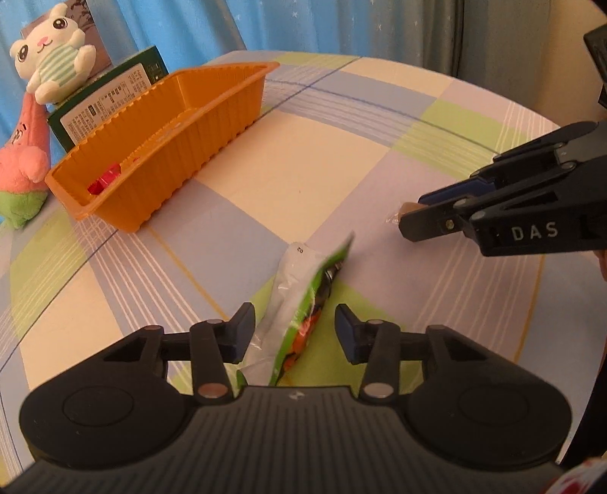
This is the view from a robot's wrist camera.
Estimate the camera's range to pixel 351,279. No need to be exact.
19 cm.
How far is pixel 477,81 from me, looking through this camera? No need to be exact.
92 cm.
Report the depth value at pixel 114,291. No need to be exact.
22 cm.
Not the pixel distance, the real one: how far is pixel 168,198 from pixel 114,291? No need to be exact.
11 cm.
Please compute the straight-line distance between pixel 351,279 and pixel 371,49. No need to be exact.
110 cm.
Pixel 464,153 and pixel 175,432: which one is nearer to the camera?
Pixel 175,432.
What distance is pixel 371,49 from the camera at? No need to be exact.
91 cm.
